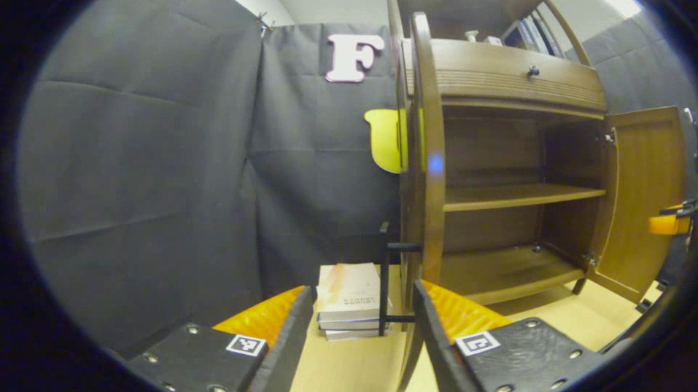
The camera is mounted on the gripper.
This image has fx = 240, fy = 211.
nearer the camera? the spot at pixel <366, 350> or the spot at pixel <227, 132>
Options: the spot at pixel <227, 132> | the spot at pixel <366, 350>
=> the spot at pixel <366, 350>
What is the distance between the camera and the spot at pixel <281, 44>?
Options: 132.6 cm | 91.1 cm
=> 91.1 cm
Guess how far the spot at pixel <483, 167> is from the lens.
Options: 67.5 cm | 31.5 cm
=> 67.5 cm
